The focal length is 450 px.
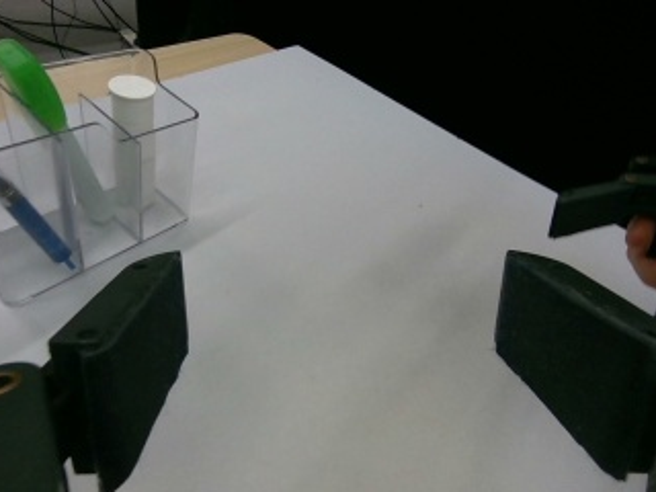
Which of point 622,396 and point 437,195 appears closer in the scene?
point 622,396

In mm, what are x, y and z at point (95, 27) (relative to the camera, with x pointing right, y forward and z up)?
(-980, 1817, 920)

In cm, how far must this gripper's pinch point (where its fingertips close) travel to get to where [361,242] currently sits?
24.0

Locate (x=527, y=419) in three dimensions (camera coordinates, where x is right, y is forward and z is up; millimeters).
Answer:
(124, 281, -108)

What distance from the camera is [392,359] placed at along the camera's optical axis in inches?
11.15

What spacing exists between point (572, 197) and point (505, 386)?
0.132 meters

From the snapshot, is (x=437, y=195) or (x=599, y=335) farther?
(x=437, y=195)

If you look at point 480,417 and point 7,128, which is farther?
point 480,417

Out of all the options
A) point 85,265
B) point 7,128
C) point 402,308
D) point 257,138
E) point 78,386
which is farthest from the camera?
point 257,138

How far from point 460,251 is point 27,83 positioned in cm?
31.9

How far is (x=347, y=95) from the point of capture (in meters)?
0.527

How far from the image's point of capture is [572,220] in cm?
23.6

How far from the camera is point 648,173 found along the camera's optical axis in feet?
0.797

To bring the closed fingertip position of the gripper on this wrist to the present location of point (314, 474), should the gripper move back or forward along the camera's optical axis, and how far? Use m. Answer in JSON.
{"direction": "forward", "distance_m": 0.108}

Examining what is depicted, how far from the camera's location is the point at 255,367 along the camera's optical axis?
9.95 inches

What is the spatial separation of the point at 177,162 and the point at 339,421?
0.591ft

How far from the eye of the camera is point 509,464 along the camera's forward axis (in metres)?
0.256

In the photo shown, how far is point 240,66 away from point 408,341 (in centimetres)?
37.6

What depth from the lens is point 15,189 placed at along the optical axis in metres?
0.195

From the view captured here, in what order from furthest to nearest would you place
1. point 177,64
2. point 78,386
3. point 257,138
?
point 177,64 → point 257,138 → point 78,386

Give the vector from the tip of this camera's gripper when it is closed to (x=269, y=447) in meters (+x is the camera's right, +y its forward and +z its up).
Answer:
(-0.034, 0.110, -0.095)

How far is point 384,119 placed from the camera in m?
0.507

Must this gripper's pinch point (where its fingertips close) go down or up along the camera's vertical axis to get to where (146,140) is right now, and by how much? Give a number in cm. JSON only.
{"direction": "up", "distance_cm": 6.5}

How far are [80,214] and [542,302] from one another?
0.232 metres

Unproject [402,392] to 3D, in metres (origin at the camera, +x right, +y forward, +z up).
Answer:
(0.045, 0.269, -0.088)

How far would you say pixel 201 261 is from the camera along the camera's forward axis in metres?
0.296
